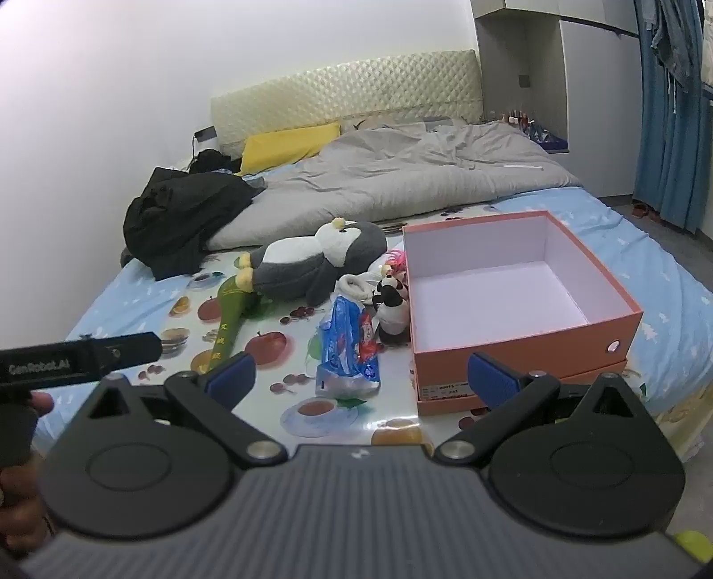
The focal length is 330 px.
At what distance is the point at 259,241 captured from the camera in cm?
92.6

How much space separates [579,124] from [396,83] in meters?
1.206

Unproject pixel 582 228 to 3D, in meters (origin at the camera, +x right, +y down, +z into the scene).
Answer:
(0.578, -0.127, 0.721)

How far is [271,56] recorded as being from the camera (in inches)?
71.18

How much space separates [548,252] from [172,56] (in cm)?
258.7

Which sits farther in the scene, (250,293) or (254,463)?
(250,293)

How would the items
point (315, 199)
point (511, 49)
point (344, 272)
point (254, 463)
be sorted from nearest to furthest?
point (254, 463) < point (344, 272) < point (315, 199) < point (511, 49)

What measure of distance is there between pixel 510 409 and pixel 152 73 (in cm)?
278.4

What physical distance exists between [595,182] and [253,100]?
239.2cm

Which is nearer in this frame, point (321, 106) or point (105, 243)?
point (105, 243)

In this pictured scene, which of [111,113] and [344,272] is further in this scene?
[111,113]

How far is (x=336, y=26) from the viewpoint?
1716mm

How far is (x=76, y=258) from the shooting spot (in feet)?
4.109

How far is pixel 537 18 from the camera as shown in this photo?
135.9 centimetres

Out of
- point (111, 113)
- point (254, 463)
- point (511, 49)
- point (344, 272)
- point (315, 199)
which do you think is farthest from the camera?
point (511, 49)

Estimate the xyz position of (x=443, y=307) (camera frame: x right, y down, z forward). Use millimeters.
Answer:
(150, 57, 588)

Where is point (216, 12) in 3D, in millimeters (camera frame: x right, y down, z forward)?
(-1008, -1841, 1581)

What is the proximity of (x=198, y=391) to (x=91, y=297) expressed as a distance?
188.7cm

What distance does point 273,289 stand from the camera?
0.630m

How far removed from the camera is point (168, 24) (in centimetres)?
156.5

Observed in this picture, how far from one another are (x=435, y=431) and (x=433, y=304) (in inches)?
10.29

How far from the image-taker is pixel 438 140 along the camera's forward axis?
1.265m

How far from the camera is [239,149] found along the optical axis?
206.1 centimetres
